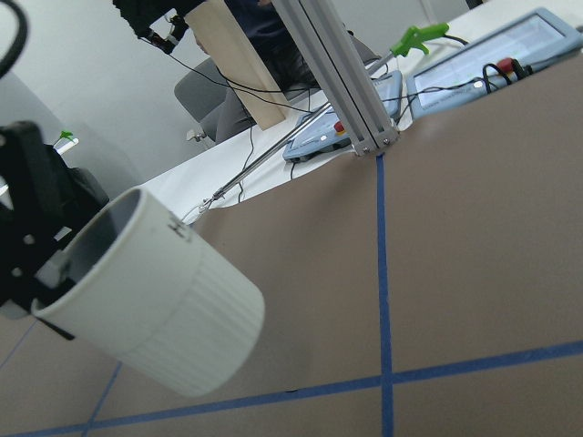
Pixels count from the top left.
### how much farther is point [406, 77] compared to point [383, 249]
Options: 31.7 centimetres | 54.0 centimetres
54.0 centimetres

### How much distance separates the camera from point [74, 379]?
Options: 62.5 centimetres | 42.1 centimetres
62.5 centimetres

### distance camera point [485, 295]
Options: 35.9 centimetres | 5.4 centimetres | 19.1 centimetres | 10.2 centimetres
35.9 centimetres

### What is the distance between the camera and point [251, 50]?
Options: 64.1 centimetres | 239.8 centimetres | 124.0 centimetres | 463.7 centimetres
124.0 centimetres

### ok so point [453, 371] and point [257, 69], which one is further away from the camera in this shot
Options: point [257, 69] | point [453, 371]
point [257, 69]

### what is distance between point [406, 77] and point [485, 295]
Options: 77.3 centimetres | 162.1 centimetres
77.3 centimetres

